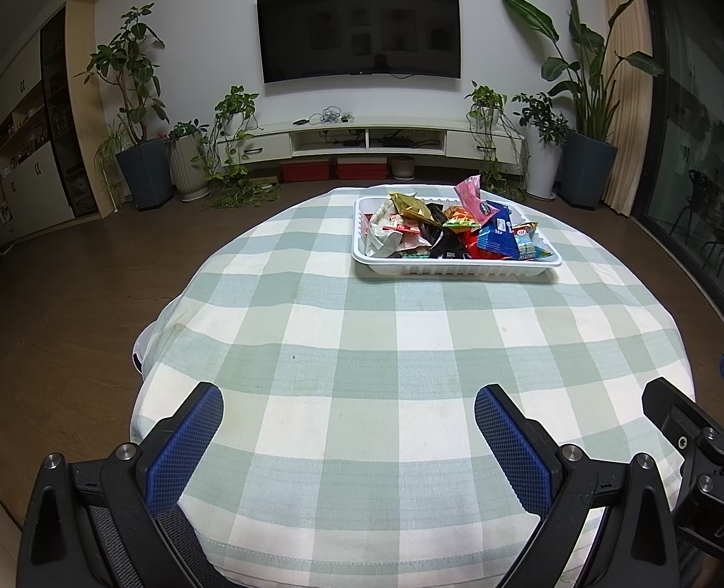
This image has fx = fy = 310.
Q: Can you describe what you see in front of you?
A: A white tray of colourful snack packets sits on a table with a green-and-white checked cloth, in a room with potted plants and a wall-mounted TV.
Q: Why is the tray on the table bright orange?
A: The tray isn't orange; it's white.
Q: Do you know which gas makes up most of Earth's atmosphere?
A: Nitrogen
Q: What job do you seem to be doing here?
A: Probably handling or sorting packets
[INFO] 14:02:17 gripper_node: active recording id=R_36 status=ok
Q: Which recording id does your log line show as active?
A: The active recording id is R_36.
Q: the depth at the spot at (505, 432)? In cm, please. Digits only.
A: 8.2
